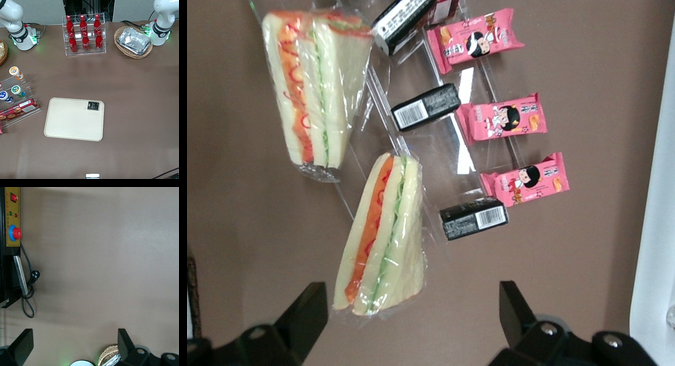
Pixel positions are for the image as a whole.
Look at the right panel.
Q1. You're looking through the wrist camera. How would you move to aim straight at the smaller orange-brown wrapped sandwich located at 317,87? Answer in a sentence.
A1. The sideways and vertical offset from the gripper's axis to the smaller orange-brown wrapped sandwich located at 317,87 is 77 mm to the left and 116 mm up.

Q2. how much further does the gripper need to advance to be level with the smaller orange-brown wrapped sandwich located at 317,87
Answer in a sentence.
A2. Counting only the direction the gripper points, the smaller orange-brown wrapped sandwich located at 317,87 is ahead of the jaw tips by 76 mm.

